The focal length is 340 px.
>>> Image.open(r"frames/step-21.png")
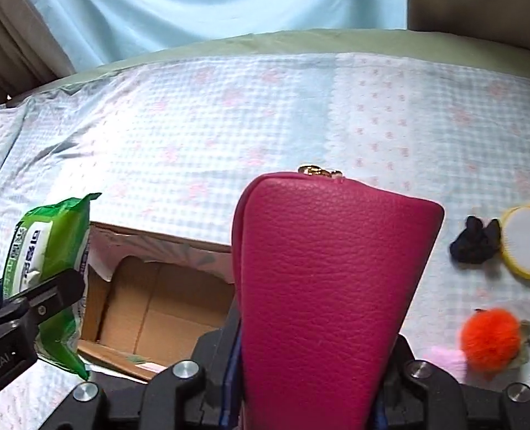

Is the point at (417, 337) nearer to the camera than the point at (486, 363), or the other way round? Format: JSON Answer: {"answer": "point at (486, 363)"}
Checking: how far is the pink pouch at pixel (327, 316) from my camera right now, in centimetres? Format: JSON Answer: {"answer_cm": 7.5}
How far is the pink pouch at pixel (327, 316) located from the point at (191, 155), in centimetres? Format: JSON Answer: {"answer_cm": 55.4}
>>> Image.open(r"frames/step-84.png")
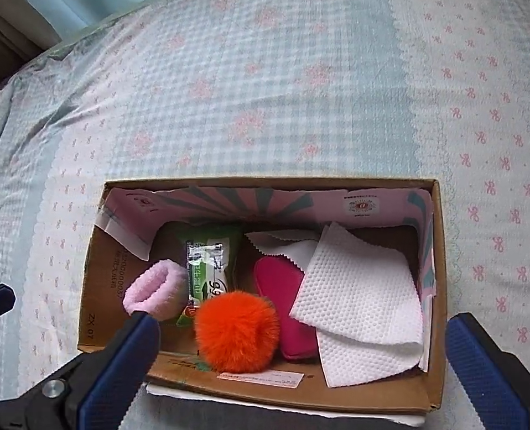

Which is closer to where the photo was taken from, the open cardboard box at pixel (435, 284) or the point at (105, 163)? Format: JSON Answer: {"answer": "open cardboard box at pixel (435, 284)"}
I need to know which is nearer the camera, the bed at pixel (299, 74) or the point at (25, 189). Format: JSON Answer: {"answer": "bed at pixel (299, 74)"}
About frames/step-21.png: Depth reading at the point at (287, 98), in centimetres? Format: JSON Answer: {"answer_cm": 59.8}
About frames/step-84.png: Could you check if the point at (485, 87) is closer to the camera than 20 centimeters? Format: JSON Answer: {"answer": false}
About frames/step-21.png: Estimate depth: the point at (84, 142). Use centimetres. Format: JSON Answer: {"answer_cm": 71.5}
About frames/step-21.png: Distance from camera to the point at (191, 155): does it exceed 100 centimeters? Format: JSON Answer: {"answer": false}
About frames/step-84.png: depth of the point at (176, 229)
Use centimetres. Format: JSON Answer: {"answer_cm": 38.7}
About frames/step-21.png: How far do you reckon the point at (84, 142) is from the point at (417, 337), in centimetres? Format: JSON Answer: {"answer_cm": 77.8}
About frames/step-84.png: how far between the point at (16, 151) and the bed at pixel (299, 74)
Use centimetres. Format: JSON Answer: {"answer_cm": 66.8}
